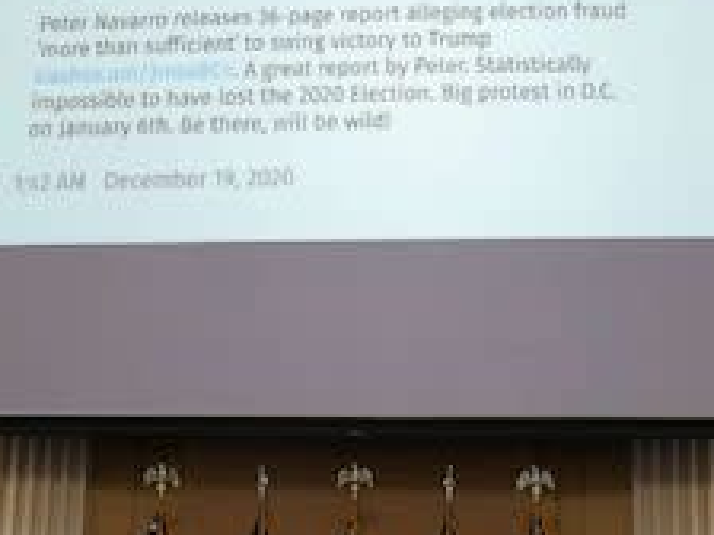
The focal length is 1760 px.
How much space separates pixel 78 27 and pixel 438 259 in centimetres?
187

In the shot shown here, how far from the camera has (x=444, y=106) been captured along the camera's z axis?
726 cm

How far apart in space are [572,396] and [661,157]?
104 centimetres

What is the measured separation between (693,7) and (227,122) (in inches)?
78.2

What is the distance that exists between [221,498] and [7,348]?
1.11 m

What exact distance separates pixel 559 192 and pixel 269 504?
181 cm

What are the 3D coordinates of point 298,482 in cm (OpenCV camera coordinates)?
(-25, 92, 751)

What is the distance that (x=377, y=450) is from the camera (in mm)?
7503

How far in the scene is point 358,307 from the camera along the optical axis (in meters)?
7.12

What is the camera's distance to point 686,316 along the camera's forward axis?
696 centimetres

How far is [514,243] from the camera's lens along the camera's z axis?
7082 mm

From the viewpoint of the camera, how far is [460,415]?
691 centimetres

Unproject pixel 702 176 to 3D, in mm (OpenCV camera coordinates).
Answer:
(1387, -363, 7090)

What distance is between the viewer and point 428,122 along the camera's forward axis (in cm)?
724

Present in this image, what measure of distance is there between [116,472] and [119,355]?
68 centimetres

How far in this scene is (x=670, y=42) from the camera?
7303 millimetres

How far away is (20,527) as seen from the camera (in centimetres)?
745

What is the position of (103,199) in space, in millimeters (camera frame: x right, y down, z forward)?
(-1048, -282, 7309)
